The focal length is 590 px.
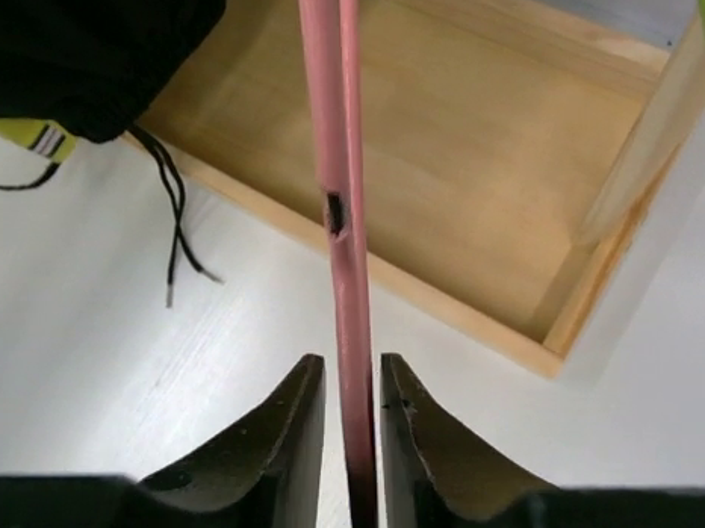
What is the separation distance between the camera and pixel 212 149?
1.708ft

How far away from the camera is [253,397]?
0.47 m

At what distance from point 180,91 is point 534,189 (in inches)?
12.69

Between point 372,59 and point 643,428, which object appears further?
point 372,59

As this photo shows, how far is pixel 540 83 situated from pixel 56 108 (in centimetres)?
34.4

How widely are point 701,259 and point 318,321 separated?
0.29m

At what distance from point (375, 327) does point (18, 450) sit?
1.086ft

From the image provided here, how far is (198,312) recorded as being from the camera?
500 millimetres

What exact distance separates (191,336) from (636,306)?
0.35 meters

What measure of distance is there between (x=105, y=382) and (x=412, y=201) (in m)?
0.30

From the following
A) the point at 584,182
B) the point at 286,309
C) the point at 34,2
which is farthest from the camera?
the point at 286,309

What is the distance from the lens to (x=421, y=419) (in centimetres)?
9.7

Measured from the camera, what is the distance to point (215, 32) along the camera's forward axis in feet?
1.79

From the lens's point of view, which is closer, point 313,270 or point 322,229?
point 322,229

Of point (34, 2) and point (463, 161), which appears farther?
point (463, 161)

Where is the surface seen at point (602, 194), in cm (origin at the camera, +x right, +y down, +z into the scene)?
(12.7, -3.5, 29.9)

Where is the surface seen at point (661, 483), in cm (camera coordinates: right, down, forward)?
(21.3, 15.1, 39.6)

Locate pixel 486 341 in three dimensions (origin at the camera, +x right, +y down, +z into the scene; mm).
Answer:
(90, 52, 396)

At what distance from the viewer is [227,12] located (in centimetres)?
54.8

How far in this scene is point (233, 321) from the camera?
0.49 metres

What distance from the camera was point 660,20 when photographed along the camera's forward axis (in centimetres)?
45.9

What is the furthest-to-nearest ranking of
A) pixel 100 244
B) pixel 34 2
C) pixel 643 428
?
pixel 100 244 → pixel 643 428 → pixel 34 2

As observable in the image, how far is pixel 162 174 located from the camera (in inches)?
19.08
